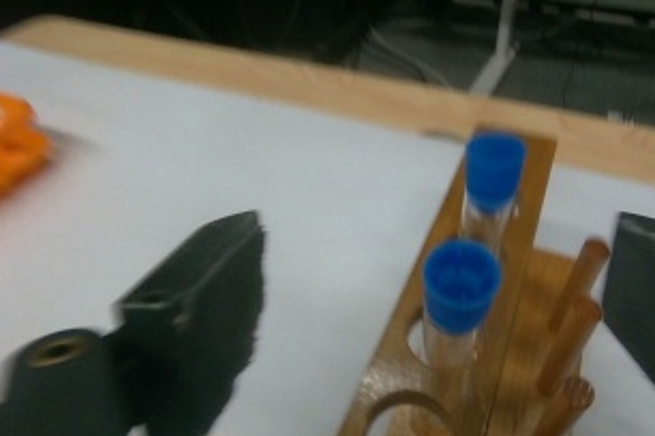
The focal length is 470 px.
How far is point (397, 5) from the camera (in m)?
2.036
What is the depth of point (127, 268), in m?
0.265
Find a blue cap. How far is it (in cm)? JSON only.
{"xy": [461, 272], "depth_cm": 10.0}
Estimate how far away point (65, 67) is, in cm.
43.9
